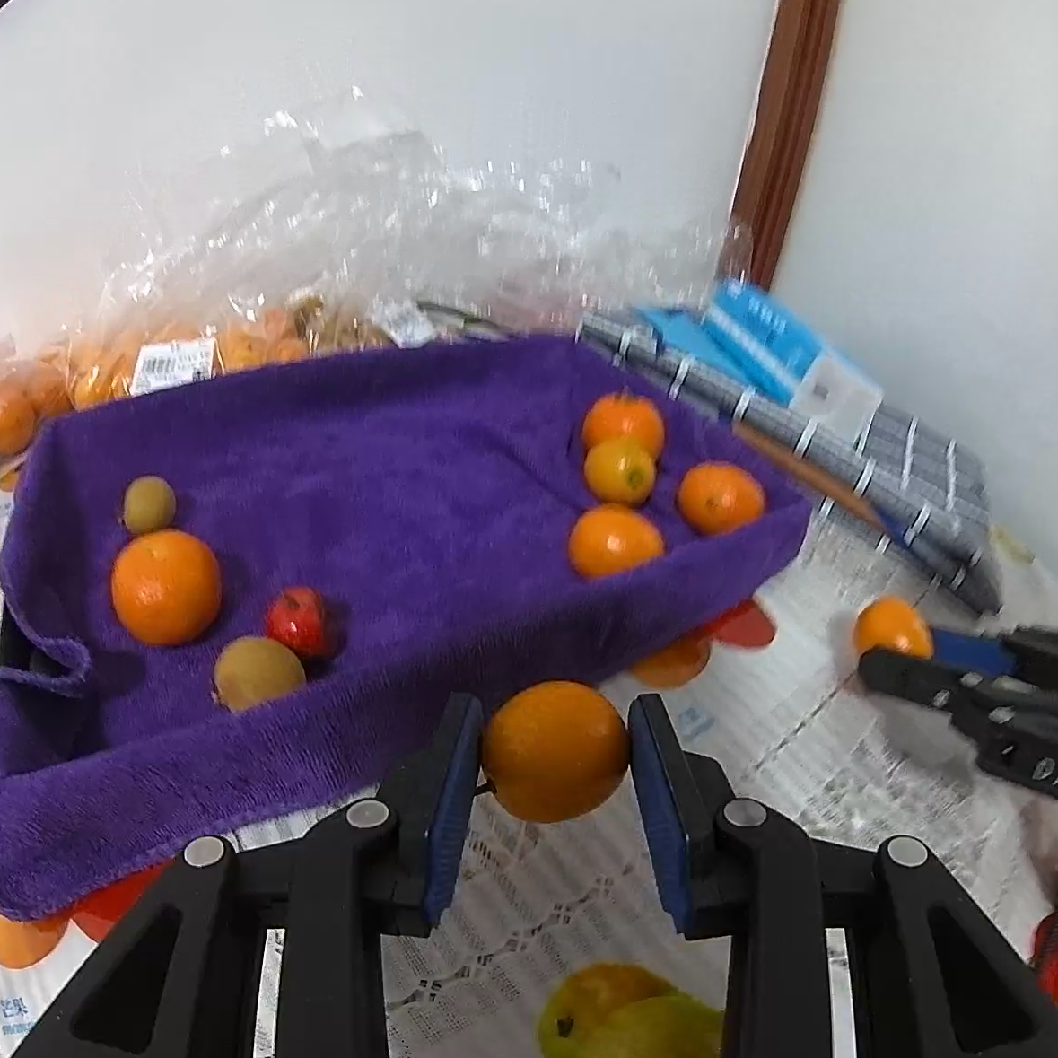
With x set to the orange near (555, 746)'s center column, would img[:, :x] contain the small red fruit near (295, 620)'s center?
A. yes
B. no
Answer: A
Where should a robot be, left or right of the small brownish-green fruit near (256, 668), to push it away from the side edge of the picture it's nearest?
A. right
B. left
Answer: B
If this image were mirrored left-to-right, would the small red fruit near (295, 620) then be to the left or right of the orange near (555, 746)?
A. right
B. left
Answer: A
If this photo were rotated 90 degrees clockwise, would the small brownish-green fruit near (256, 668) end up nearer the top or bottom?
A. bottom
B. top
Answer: B
